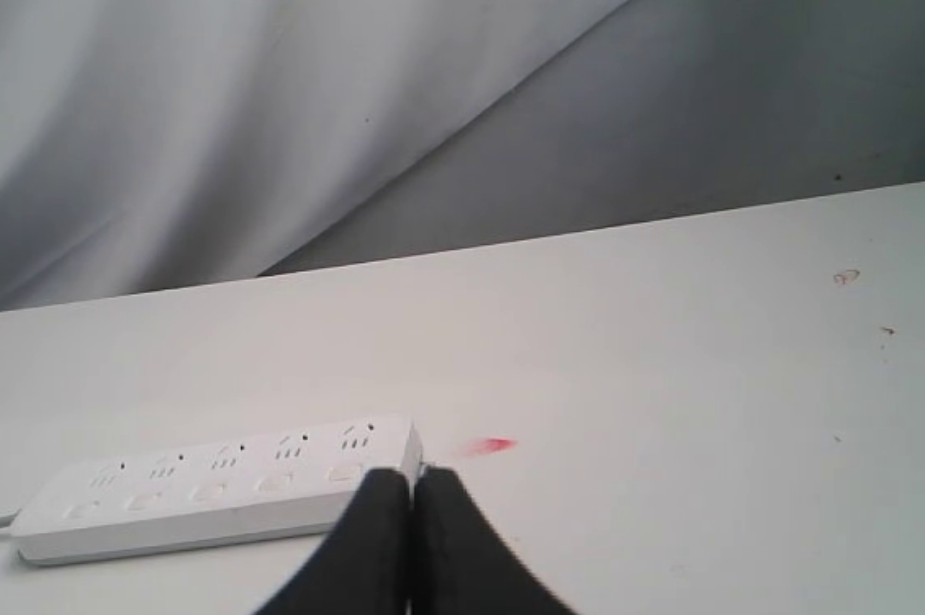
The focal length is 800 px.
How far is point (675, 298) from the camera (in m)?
0.54
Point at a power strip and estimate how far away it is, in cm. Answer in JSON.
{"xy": [207, 494], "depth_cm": 45.0}
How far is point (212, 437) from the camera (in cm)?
55.7
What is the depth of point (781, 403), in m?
0.42
